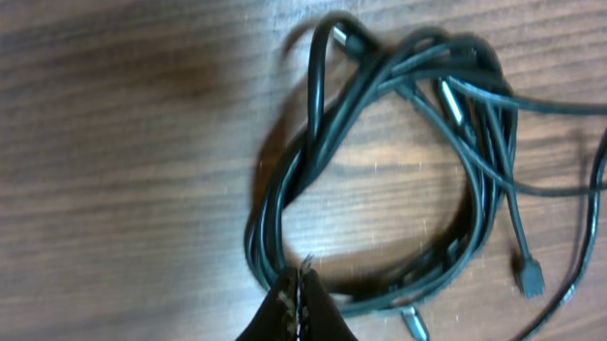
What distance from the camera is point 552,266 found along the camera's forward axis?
21.1 centimetres

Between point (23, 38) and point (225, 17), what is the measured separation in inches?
2.63

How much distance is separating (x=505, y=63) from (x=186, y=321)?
0.203 metres

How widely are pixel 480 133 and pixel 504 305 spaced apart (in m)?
0.142

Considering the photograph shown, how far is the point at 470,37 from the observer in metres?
0.134

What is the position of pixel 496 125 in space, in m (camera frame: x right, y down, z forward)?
(0.088, -0.021, 0.142)

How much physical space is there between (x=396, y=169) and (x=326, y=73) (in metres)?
0.059

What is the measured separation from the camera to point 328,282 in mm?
174

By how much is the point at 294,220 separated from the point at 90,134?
0.305 feet

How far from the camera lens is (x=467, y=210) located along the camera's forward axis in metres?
0.175

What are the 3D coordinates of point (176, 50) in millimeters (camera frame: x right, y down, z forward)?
(-47, -44, 115)

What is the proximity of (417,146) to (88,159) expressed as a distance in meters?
0.143

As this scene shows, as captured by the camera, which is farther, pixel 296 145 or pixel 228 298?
pixel 228 298

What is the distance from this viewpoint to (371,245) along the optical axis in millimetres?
170

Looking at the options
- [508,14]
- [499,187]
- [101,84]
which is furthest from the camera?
[499,187]

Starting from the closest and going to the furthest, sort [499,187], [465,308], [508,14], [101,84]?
[101,84], [508,14], [499,187], [465,308]

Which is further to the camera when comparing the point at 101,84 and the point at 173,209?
the point at 173,209

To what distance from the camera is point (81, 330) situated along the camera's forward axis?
153 millimetres

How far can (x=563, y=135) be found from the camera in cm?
16.8

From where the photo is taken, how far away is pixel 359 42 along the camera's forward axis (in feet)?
0.402

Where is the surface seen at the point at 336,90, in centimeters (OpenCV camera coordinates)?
(1.4, -3.4, 13.3)

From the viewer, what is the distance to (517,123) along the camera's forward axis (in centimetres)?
14.9

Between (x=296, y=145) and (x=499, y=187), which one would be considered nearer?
(x=296, y=145)
